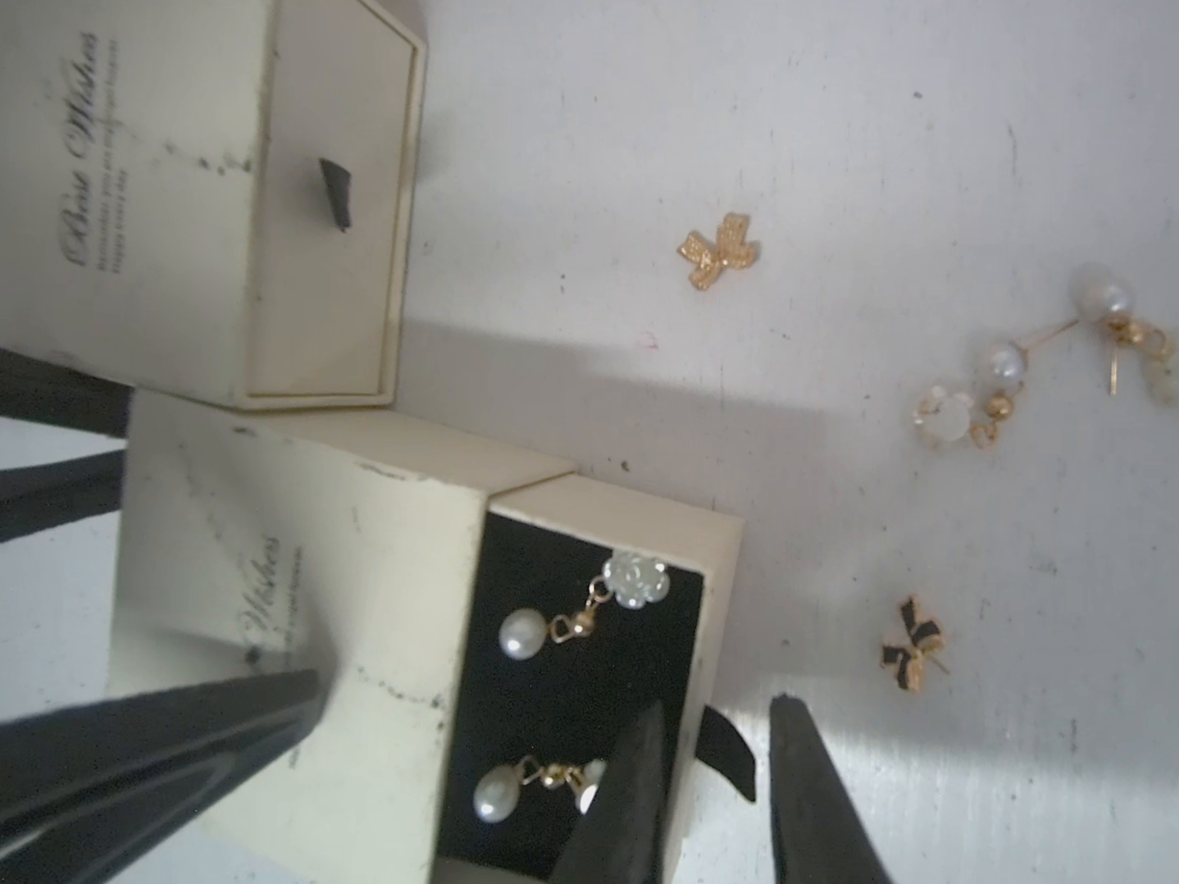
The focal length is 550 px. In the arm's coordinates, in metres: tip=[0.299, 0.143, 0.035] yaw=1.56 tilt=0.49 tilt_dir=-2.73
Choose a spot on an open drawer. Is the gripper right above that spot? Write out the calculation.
Open drawer: pixel (708, 568)
Where the gripper would land: (696, 718)
Gap right in the image ≈ 0.004 m
Gap up in the image ≈ 0.027 m
Image right, in the arm's axes = (cos(yaw), sin(yaw)) = (cos(1.56), sin(1.56)) = (0.011, 1.000)
Image up, in the arm's axes = (-sin(yaw), cos(yaw)) = (-1.000, 0.011)
Move = gap right × image right + gap up × image up = 0.004 × (0.011, 1.000) + 0.027 × (-1.000, 0.011) = (-0.027, 0.004) m
Target = tip + move = (0.299, 0.143) + (-0.027, 0.004) = (0.272, 0.147) m
Distance to move = √((-0.027)² + 0.004²) = 0.027 m
Lined up (within 0.02 m)? 0.027 ≥ 0.02, so no
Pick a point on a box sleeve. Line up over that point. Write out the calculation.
Box sleeve: pixel (301, 541)
Where the gripper would land: (696, 718)
Gap right in the image ≈ -0.070 m
Gap up in the image ≈ 0.027 m
Image right, in the arm's axes = (cos(yaw), sin(yaw)) = (cos(1.56), sin(1.56)) = (0.011, 1.000)
Image up, in the arm's axes = (-sin(yaw), cos(yaw)) = (-1.000, 0.011)
Move = gap right × image right + gap up × image up = -0.070 × (0.011, 1.000) + 0.027 × (-1.000, 0.011) = (-0.028, -0.070) m
Target = tip + move = (0.299, 0.143) + (-0.028, -0.070) = (0.271, 0.073) m
Distance to move = √((-0.028)² + (-0.070)²) = 0.075 m
Already lined up (within 0.02 m)? 0.075 ≥ 0.02, so no
